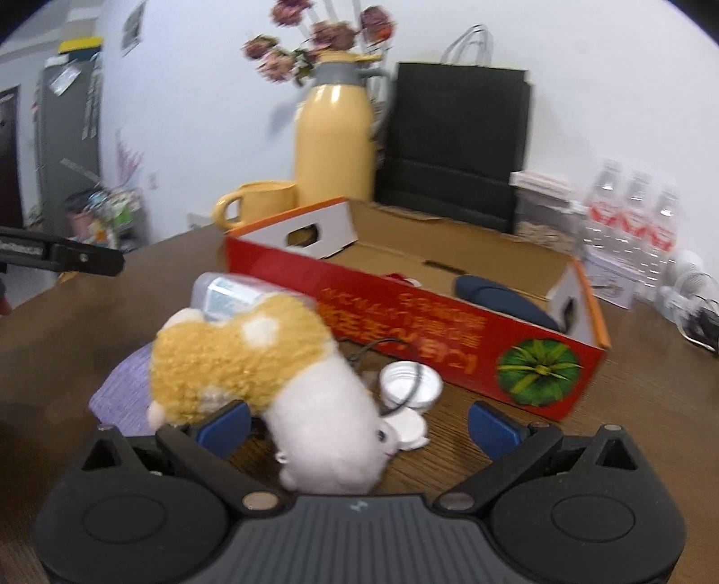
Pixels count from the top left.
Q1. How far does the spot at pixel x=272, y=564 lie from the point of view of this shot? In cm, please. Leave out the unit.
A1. 3.9

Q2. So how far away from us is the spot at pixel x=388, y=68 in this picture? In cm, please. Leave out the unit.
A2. 57.0

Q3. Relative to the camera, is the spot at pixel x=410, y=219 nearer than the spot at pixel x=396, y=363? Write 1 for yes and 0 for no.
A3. 0

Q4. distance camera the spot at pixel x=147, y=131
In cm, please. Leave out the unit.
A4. 121.6

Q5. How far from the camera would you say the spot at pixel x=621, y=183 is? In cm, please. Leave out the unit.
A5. 41.5

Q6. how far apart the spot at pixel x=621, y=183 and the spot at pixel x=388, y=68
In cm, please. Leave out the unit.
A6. 53.0

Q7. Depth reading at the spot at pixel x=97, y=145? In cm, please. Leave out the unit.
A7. 168.2

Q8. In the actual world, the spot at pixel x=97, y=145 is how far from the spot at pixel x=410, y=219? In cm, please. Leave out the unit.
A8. 271.7

